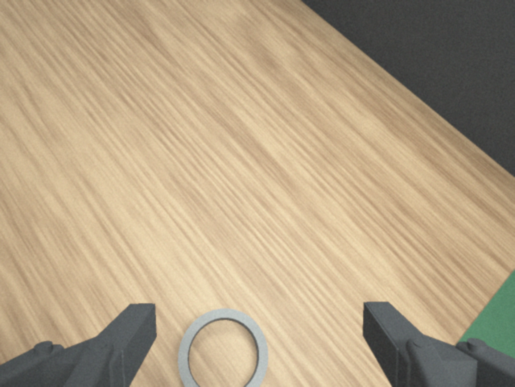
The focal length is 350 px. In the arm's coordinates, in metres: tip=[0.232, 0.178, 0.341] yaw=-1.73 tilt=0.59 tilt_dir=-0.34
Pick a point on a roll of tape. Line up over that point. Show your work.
Roll of tape: at (219, 317)
Where the gripper would land: (228, 351)
Error right in the picture ~ -0.012 m
Error up in the picture ~ 0.033 m
Picture right, in the arm's axes = (cos(yaw), sin(yaw)) = (cos(-1.73), sin(-1.73)) = (-0.159, -0.987)
Picture up, in the arm's axes = (-sin(yaw), cos(yaw)) = (0.987, -0.159)
Move = error right * picture right + error up * picture up = -0.012 * (-0.159, -0.987) + 0.033 * (0.987, -0.159) = (0.034, 0.007) m
Target = tip + move = (0.232, 0.178) + (0.034, 0.007) = (0.266, 0.185) m
Distance to move = sqrt(0.034**2 + 0.007**2) = 0.035 m
Already lined up (within 0.02 m)? 0.035 >= 0.02, so no
